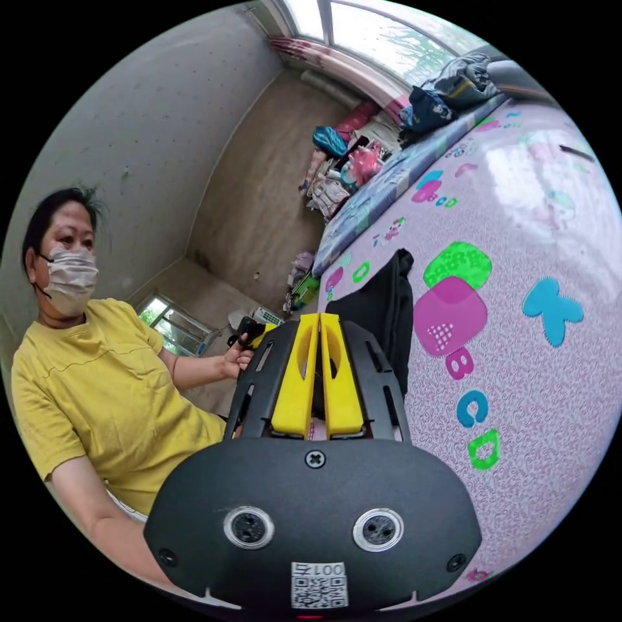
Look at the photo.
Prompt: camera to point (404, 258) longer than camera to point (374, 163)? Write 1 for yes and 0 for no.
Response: 0

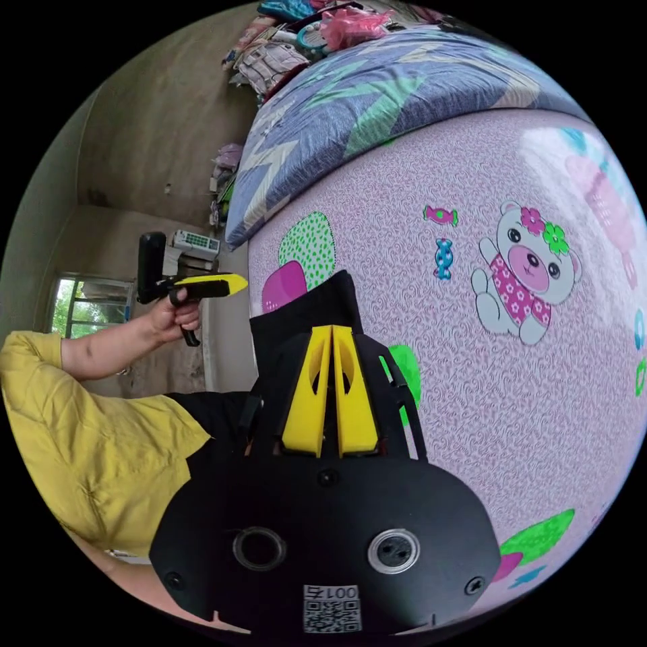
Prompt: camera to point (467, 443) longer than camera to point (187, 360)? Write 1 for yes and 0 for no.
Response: 0

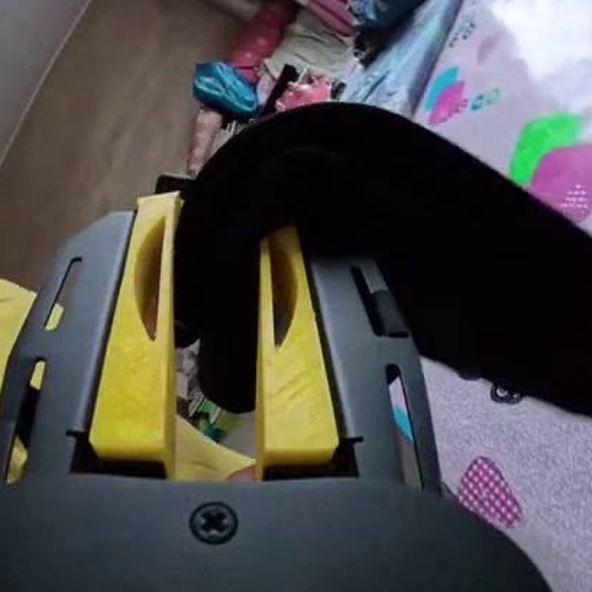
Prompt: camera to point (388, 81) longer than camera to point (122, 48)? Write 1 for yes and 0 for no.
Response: 0

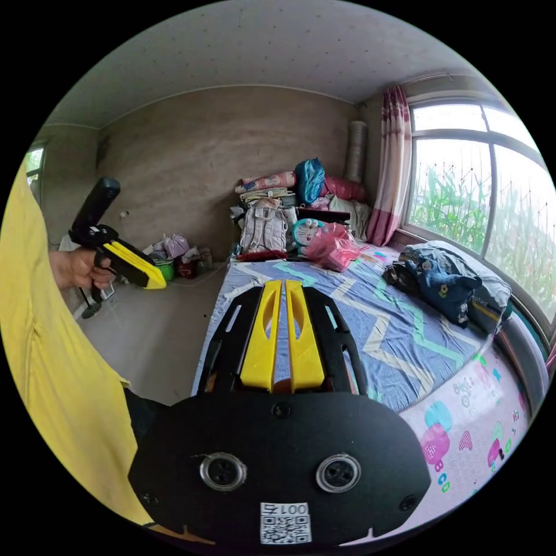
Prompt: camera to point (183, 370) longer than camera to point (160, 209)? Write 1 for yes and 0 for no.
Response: 0

